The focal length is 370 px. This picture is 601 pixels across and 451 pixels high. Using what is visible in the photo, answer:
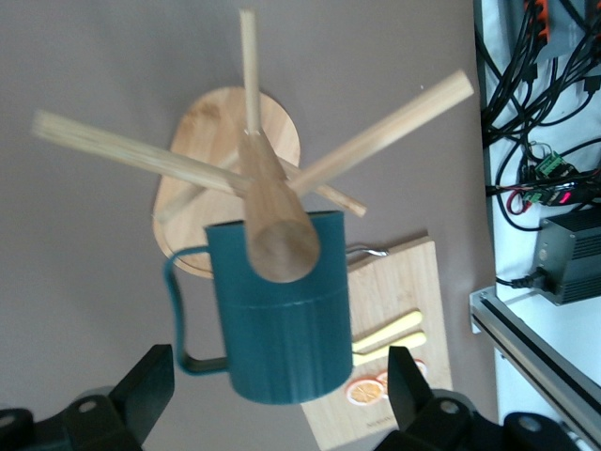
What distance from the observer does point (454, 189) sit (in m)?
0.459

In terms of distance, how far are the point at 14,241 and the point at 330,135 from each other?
0.356 meters

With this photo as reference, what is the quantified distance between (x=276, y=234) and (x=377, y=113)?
324mm

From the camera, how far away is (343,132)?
40.3 centimetres

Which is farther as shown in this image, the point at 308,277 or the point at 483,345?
the point at 483,345

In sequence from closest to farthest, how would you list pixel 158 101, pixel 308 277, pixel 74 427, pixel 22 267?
pixel 74 427 < pixel 308 277 < pixel 158 101 < pixel 22 267

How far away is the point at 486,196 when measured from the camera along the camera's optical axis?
481 millimetres

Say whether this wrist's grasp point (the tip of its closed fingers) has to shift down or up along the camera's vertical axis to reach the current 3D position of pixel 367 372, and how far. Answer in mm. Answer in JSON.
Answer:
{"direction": "down", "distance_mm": 150}

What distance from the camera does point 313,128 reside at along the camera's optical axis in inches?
15.56

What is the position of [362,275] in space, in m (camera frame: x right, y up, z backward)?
(0.076, -0.059, -0.467)

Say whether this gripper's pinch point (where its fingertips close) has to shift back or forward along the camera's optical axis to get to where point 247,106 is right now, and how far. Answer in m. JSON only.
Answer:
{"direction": "forward", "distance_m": 0.084}

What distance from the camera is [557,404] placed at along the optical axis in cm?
40.4

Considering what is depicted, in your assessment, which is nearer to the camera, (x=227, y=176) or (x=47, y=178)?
(x=227, y=176)

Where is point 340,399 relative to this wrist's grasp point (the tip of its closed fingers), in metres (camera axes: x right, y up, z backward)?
(0.067, -0.198, -0.390)

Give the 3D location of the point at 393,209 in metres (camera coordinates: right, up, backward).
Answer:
(0.113, 0.025, -0.454)

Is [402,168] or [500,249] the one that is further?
[500,249]

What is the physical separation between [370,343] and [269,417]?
0.207 m

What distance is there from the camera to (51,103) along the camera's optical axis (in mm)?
339

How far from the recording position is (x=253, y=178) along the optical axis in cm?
16.6

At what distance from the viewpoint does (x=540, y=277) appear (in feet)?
1.734

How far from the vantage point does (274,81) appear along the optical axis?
369 millimetres

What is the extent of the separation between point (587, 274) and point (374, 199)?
0.325m

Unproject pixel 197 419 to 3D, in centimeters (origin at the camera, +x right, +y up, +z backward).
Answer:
(-15.7, -28.2, -53.7)

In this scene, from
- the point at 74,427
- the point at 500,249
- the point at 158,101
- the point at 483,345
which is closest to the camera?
the point at 74,427

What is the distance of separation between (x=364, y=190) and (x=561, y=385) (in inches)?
12.14

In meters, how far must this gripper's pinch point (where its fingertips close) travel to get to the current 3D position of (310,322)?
0.030

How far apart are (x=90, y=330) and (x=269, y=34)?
0.398 meters
